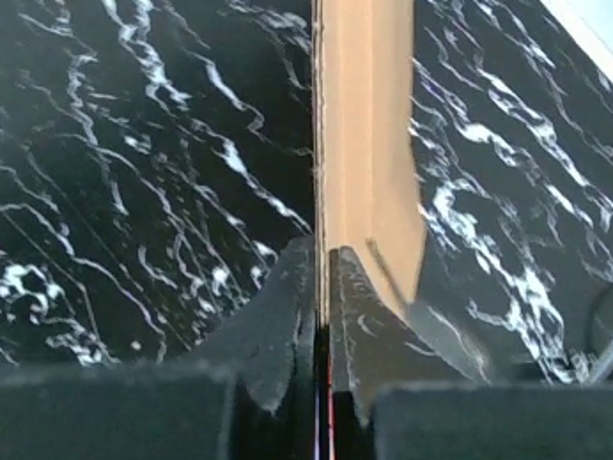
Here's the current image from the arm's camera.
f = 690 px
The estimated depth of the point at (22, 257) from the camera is 52.7 cm.
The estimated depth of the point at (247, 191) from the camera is 58.4 cm.
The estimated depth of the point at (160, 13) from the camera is 59.5 cm.
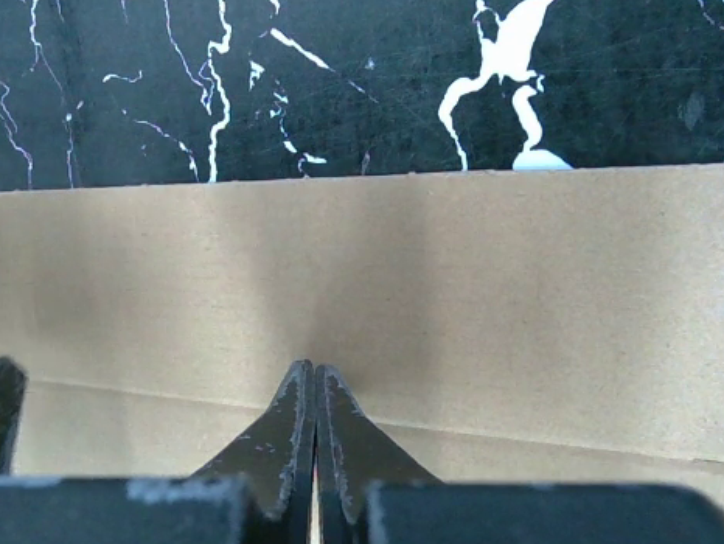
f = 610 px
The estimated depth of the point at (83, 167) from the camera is 17.0 cm.
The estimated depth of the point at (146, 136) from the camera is 16.1 cm.
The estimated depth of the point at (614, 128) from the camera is 12.5 cm.
